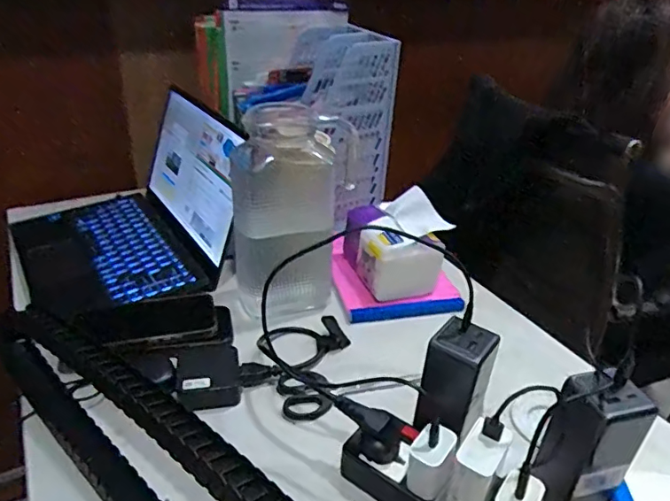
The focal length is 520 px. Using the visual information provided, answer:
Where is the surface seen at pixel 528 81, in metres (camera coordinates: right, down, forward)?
(0.525, -0.457, 1.435)

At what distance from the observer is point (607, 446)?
41.4cm

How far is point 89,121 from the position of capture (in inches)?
35.11

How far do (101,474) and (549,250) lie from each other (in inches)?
36.13

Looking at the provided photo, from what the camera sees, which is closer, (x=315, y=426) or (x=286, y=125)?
(x=315, y=426)

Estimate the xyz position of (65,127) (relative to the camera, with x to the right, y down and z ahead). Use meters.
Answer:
(-0.400, -0.182, 0.776)

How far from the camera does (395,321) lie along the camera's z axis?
2.357ft

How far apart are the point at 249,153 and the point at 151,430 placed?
34.8cm

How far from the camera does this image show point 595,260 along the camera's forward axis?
1039 millimetres

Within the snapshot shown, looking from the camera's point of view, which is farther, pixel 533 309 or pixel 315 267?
pixel 533 309

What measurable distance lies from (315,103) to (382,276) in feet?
1.088

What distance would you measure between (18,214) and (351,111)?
2.054ft

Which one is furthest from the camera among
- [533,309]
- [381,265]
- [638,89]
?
[533,309]

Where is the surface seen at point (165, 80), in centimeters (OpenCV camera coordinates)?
(-36.5, -36.5, 113.0)

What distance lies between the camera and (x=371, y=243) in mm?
708

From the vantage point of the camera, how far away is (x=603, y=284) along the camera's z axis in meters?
1.026

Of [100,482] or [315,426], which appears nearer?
[100,482]

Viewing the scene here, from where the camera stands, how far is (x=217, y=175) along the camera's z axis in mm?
767

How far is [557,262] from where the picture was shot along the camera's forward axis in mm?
1074

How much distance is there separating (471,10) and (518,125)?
39.4cm

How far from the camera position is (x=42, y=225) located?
0.859m

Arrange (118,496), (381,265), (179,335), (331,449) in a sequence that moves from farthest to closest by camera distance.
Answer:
(381,265), (179,335), (331,449), (118,496)

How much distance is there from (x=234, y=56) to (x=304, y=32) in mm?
120
